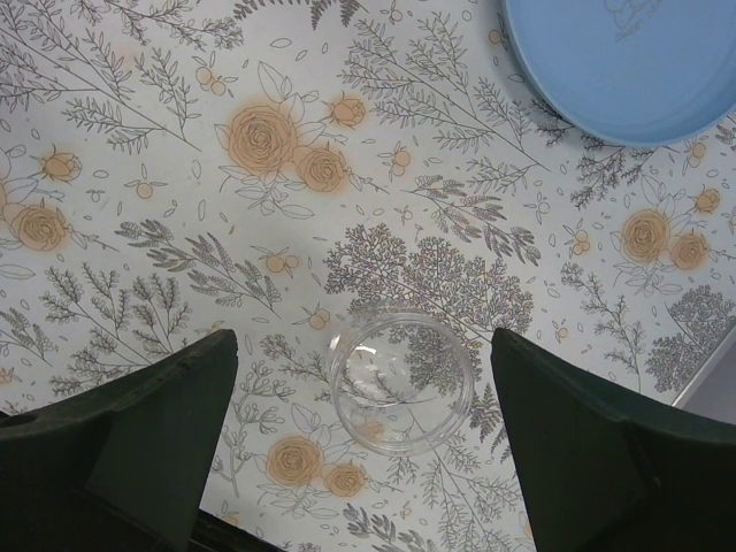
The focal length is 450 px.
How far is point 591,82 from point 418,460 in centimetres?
29.0

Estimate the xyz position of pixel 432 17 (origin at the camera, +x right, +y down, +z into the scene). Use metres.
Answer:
(0.040, -0.163, 0.278)

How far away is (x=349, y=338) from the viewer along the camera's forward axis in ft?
1.01

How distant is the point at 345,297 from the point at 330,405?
78 millimetres

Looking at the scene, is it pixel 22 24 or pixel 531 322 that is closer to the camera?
pixel 22 24

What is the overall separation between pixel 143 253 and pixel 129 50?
4.62 inches

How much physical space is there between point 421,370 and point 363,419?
0.05 metres

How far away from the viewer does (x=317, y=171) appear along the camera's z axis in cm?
28.5

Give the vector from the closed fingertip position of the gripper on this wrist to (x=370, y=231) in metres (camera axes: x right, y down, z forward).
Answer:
(0.003, -0.051, 0.148)

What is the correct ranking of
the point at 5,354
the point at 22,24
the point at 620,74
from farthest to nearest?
the point at 620,74, the point at 5,354, the point at 22,24

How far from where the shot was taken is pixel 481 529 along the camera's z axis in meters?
0.35

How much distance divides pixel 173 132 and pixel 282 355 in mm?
155

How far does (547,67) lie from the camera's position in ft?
0.94

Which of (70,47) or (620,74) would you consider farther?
(620,74)

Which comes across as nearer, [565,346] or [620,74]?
[620,74]

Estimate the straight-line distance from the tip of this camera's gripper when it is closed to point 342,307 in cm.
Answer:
15.5

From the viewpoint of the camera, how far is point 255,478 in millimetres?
317

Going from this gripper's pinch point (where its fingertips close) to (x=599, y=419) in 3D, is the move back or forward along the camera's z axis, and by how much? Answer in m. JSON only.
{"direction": "back", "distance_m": 0.070}

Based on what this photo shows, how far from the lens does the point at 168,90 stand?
0.26m

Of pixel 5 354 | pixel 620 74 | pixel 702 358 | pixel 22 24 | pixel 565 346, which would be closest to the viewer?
pixel 22 24

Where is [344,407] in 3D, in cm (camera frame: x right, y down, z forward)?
(-1.7, 8.9, 31.8)

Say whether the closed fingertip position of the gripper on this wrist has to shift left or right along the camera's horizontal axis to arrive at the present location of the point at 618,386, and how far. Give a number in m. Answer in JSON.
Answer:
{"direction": "right", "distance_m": 0.055}

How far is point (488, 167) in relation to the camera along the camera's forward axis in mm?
302

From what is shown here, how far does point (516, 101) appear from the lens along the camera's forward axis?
296 millimetres

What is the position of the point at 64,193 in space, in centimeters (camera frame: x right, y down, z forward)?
(-18.0, -5.2, 26.4)

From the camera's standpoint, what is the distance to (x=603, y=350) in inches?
13.46

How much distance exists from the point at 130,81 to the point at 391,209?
0.564 feet
